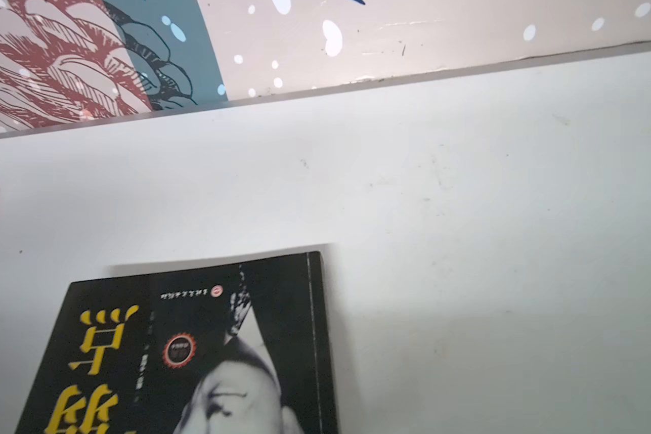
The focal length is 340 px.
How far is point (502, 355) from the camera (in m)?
0.145
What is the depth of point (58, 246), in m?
0.238
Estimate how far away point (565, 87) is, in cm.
24.5
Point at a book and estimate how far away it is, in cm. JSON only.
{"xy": [178, 399], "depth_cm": 15.2}
